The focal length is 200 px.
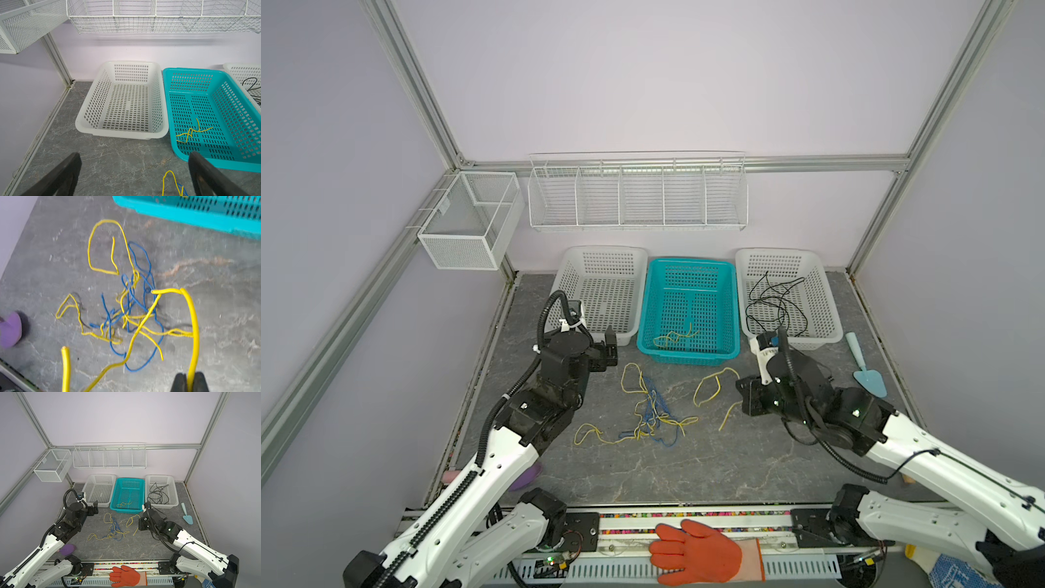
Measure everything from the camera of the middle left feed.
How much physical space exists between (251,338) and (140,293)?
19.6 centimetres

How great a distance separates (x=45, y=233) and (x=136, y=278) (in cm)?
32.4

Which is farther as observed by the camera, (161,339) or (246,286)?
(161,339)

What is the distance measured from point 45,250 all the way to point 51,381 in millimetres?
282

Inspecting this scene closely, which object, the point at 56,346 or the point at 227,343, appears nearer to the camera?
the point at 227,343

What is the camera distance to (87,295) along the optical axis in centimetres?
45.1

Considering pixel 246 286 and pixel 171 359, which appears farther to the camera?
pixel 171 359

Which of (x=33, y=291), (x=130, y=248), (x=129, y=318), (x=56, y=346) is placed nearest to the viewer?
(x=129, y=318)

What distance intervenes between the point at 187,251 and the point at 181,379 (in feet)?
0.897

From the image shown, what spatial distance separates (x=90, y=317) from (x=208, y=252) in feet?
0.827

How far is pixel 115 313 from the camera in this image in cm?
39.7

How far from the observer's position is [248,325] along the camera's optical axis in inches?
9.97

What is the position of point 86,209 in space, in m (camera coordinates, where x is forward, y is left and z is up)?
(0.516, 0.100, 0.190)

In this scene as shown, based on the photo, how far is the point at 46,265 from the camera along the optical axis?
1.815 feet

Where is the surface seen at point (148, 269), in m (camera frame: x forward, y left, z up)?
(0.374, -0.034, 0.042)

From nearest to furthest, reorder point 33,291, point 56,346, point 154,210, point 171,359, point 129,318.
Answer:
point 154,210 → point 171,359 → point 129,318 → point 56,346 → point 33,291

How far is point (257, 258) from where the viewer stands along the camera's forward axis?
258mm

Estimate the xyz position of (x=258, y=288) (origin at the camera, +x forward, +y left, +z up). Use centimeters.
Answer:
(25.2, -17.9, 0.5)

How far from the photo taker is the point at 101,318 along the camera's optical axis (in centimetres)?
41.7

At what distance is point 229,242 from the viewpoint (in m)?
0.288

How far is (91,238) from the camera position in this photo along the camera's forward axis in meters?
0.482

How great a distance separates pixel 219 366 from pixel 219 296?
92 mm

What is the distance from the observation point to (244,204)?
0.918 ft
